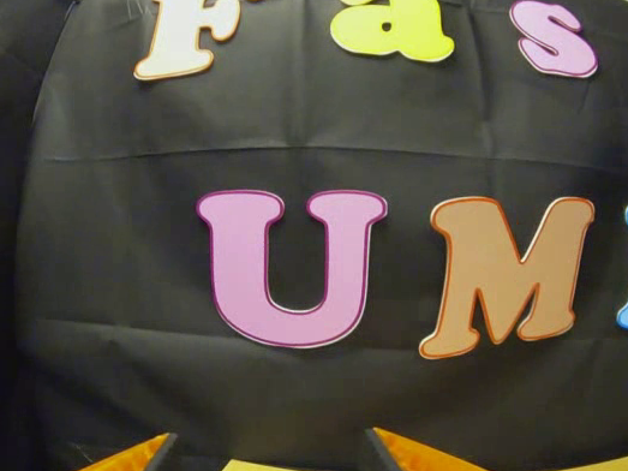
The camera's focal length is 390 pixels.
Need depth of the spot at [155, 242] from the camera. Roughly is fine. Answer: Close to 25 inches.
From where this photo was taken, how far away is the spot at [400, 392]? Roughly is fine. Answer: About 24 inches from the camera.
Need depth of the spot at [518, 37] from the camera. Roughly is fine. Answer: About 23 inches from the camera.
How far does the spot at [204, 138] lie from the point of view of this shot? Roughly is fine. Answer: Looks like 25 inches.
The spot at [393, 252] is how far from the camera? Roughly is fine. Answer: Somewhere near 23 inches.
